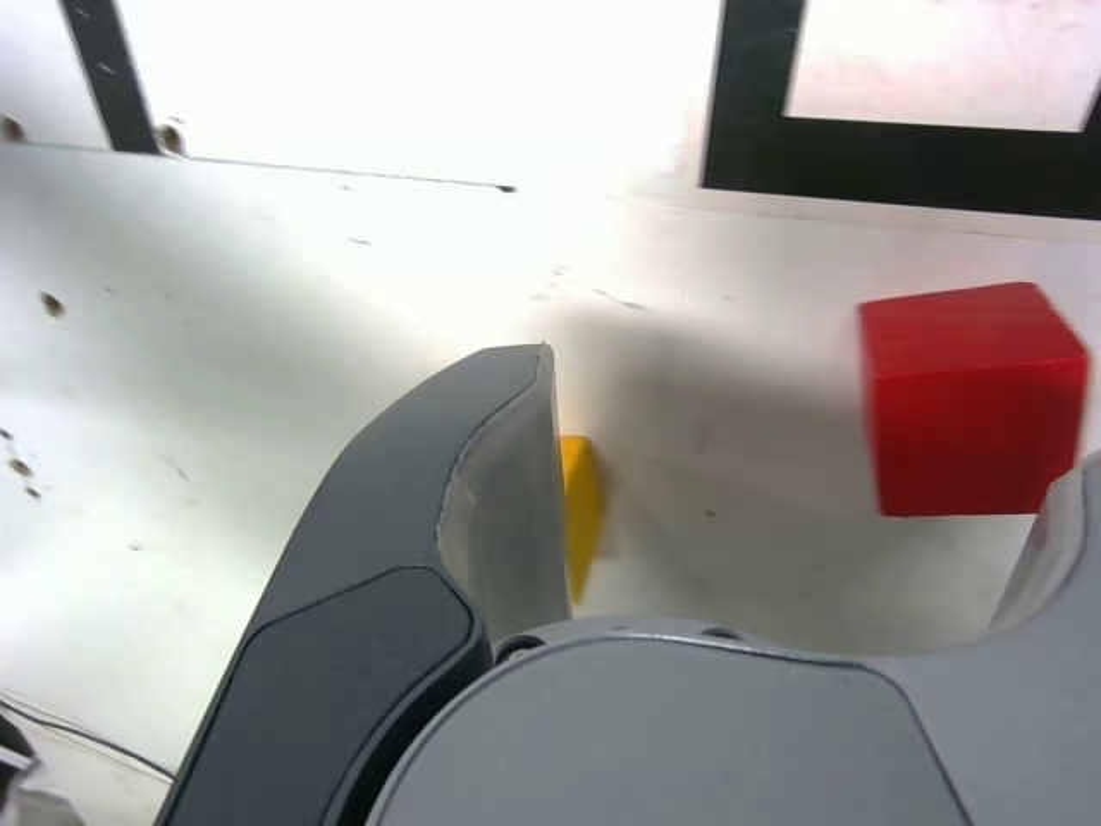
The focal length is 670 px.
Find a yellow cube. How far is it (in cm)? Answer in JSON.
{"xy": [582, 506], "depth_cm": 22.3}
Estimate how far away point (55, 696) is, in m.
0.476
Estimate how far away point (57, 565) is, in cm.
37.4
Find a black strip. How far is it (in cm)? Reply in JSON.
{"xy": [110, 78], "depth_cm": 20.3}
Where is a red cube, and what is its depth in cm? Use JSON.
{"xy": [972, 400], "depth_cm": 14.2}
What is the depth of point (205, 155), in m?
0.208
